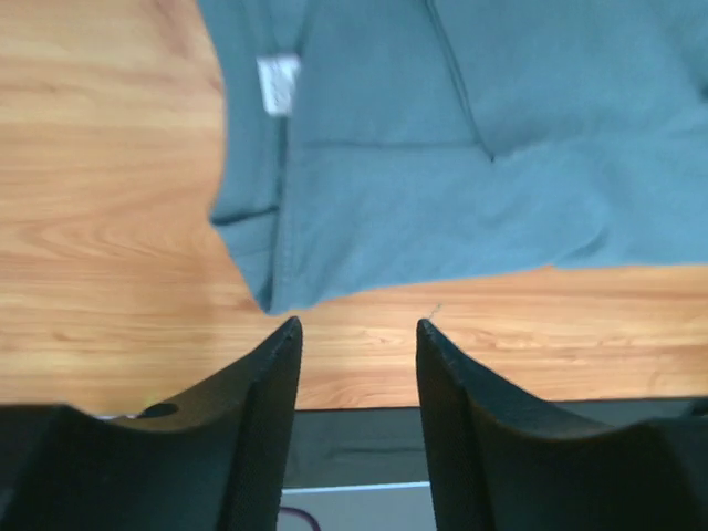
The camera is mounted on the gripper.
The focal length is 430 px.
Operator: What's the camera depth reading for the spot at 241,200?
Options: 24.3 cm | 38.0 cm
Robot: 24.3 cm
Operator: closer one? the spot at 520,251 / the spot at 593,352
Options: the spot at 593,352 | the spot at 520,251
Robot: the spot at 520,251
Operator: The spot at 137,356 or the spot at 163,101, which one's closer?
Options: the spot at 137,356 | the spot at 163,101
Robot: the spot at 163,101
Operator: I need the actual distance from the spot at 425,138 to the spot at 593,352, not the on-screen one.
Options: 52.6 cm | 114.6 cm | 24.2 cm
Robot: 24.2 cm
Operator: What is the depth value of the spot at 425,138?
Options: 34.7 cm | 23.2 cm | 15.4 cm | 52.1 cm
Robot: 23.2 cm
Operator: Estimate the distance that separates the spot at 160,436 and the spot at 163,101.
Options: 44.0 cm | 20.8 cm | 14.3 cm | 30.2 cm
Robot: 20.8 cm
